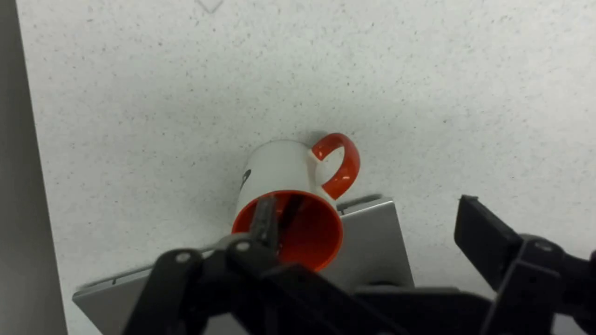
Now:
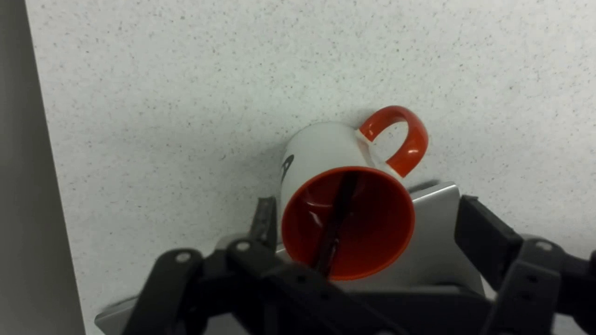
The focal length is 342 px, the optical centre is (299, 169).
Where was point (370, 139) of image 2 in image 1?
[320, 159]
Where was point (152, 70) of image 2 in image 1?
[131, 87]
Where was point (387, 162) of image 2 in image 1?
[323, 186]
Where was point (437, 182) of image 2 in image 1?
[379, 196]
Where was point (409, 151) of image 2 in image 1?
[342, 177]
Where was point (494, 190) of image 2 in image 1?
[429, 206]
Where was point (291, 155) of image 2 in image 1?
[249, 170]
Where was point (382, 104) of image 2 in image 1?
[333, 128]
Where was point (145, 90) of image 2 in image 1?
[124, 103]
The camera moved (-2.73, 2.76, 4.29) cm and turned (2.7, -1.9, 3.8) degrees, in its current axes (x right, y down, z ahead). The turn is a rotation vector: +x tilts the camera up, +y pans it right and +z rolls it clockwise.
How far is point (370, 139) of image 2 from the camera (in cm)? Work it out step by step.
Same point in image 1: (320, 159)
Lens distortion: small
Without the rotation = (320, 159) rotated by (-2.7, 1.9, -3.8) degrees = (331, 173)
Parallax in x = 331 − 370 = -39 px
Pixels from centre = 331 − 299 = 32 px
Depth = (focal length × move right − pixels from centre × move ahead) ÷ parallax = (342 × (-2.73) − 32 × 4.29) ÷ (-39) = (-933.66 − 137.28) ÷ (-39) = -1070.94 ÷ (-39) = 27.5 cm
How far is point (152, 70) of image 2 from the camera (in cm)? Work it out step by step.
Same point in image 1: (131, 87)
Lens distortion: small
Without the rotation = (131, 87) rotated by (-2.7, 1.9, -3.8) degrees = (142, 116)
Parallax in y = 116 − 70 = 46 px
Pixels from centre = 116 − 169 = -53 px
Depth = (focal length × move down − pixels from centre × move ahead) ÷ parallax = (342 × 2.76 − (-53) × 4.29) ÷ 46 = (943.92 − (-227.37)) ÷ 46 = 1171.29 ÷ 46 = 25.5 cm
